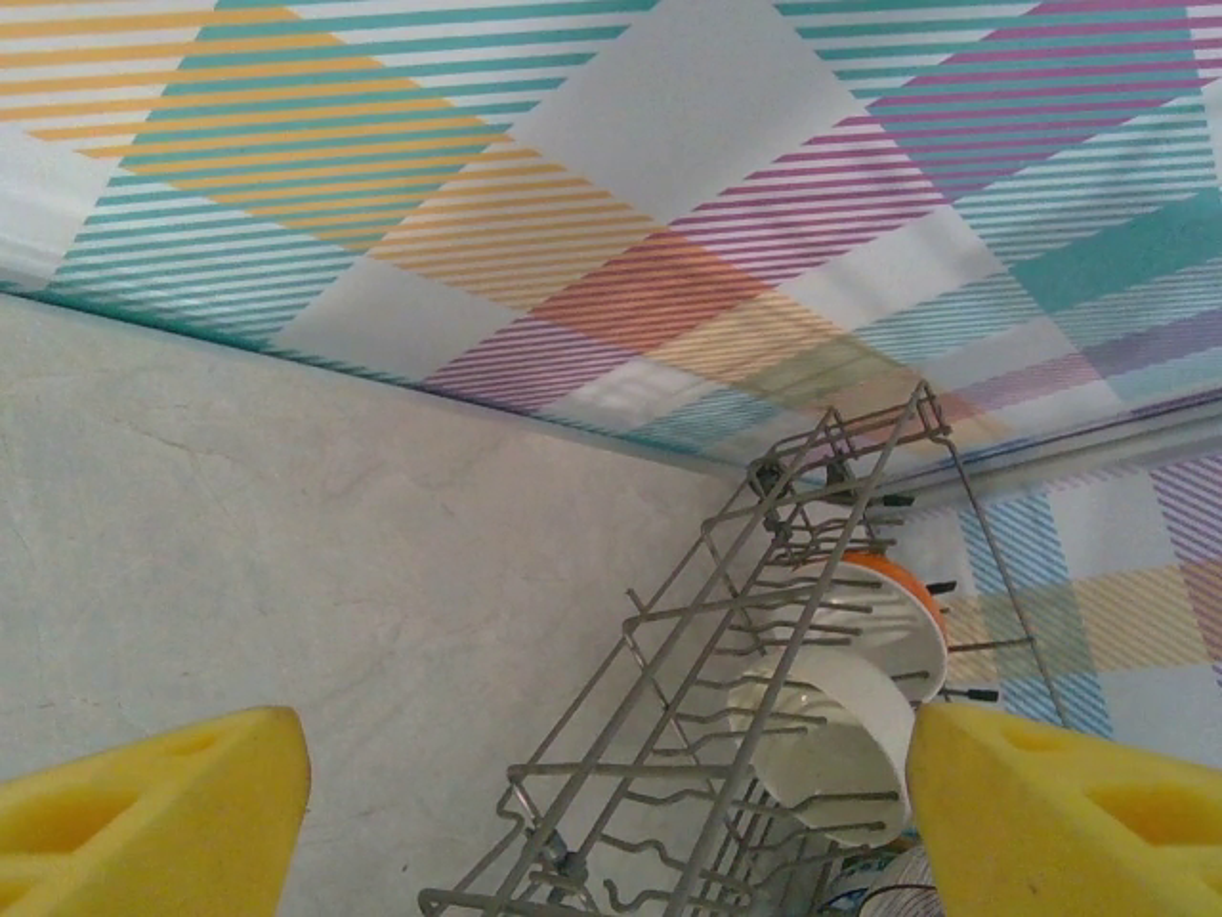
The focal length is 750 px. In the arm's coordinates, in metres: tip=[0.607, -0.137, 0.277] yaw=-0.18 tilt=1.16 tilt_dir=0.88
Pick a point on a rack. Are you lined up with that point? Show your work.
Rack: at (663, 812)
Spot straight below the gripper: (37, 810)
Error right in the picture ~ 0.324 m
Error up in the picture ~ 0.006 m
Picture right, in the arm's axes = (cos(yaw), sin(yaw)) = (cos(-0.18), sin(-0.18)) = (0.984, -0.179)
Picture up, in the arm's axes = (-sin(yaw), cos(yaw)) = (0.179, 0.984)
Move = error right * picture right + error up * picture up = 0.324 * (0.984, -0.179) + 0.006 * (0.179, 0.984) = (0.320, -0.052) m
Goal = tip + move = (0.607, -0.137) + (0.320, -0.052) = (0.927, -0.189) m
Length of the move = sqrt(0.320**2 + (-0.052)**2) = 0.324 m
Lined up (within 0.02 m)? 0.324 >= 0.02, so no
